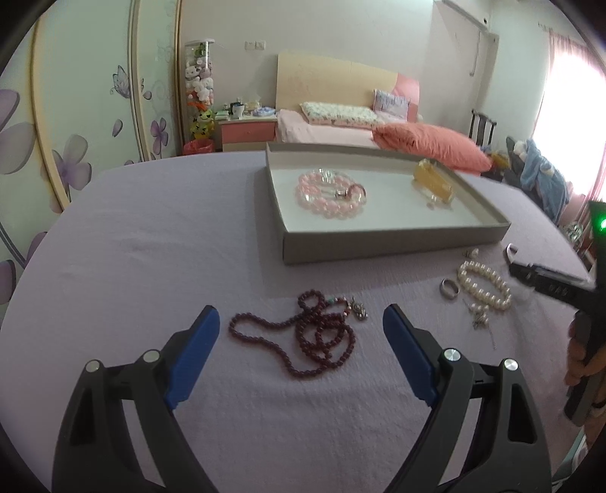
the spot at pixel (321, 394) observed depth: 0.12 m
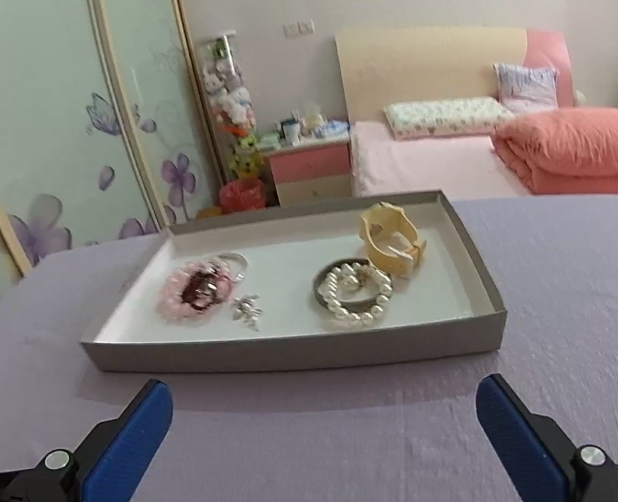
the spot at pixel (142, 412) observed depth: 0.09 m
